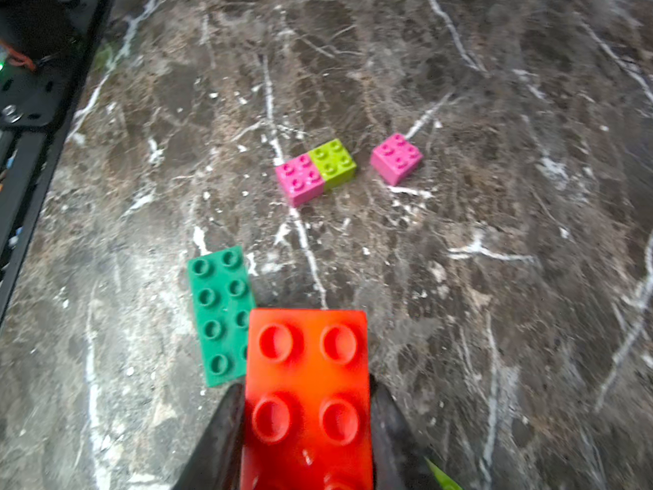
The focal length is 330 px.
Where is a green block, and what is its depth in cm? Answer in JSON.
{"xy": [331, 158], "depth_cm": 29.1}
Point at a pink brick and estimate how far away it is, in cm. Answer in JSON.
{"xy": [394, 156], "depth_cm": 29.4}
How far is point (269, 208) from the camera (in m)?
0.291
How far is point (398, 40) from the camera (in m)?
0.386
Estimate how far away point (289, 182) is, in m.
0.280
